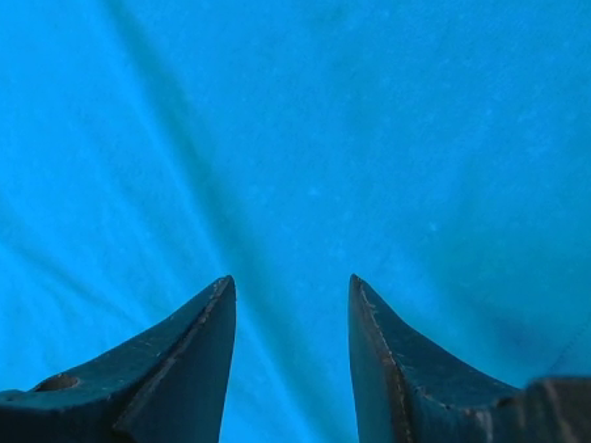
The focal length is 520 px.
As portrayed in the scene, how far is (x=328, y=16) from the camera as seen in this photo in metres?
0.199

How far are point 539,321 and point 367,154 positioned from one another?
0.300 ft

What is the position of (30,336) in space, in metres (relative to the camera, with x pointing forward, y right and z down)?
(0.302, -0.155, 0.067)

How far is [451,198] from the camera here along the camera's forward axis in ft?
0.638

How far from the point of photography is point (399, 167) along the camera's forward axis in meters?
0.200

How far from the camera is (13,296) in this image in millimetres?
301

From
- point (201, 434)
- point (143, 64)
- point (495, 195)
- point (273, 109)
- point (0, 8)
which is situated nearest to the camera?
point (201, 434)

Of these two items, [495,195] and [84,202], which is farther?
[84,202]

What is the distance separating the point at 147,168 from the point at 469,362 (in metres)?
0.168

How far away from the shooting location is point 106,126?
0.251 metres

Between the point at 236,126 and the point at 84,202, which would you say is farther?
the point at 84,202

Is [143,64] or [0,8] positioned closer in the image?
[143,64]

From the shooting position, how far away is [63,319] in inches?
11.34

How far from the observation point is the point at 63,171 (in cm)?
26.8

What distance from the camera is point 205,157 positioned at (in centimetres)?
23.3

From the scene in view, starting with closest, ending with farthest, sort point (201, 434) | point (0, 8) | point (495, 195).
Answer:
point (201, 434) → point (495, 195) → point (0, 8)

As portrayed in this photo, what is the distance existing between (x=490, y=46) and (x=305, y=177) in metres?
0.086

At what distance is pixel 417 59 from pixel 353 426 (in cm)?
15.9

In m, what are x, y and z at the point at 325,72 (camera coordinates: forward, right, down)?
(0.204, 0.012, -0.059)

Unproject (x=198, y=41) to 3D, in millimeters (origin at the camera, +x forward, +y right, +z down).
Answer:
(223, -42, -77)

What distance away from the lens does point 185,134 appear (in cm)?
23.5

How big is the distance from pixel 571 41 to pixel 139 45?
0.578 ft

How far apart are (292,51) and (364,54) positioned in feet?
0.098
